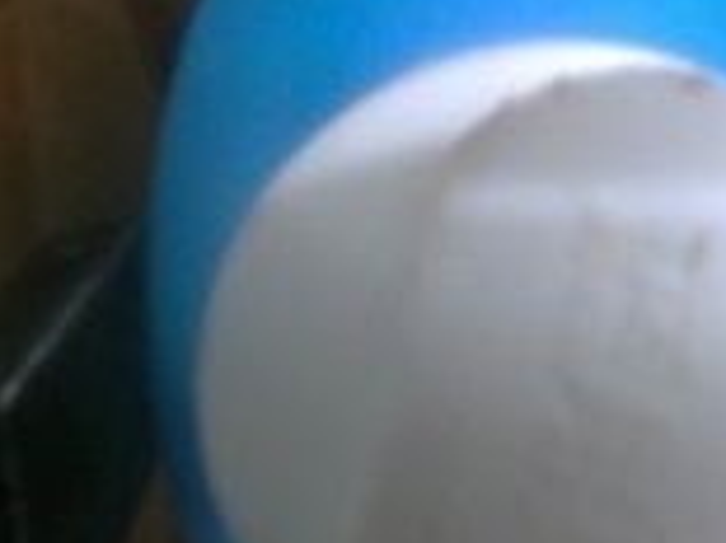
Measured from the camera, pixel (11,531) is 0.07 m away.
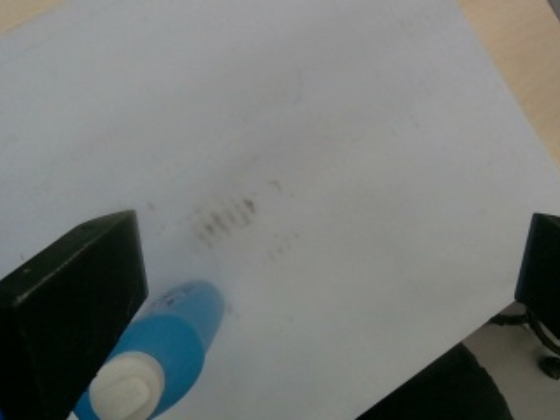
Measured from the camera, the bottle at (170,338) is 0.21 m away.
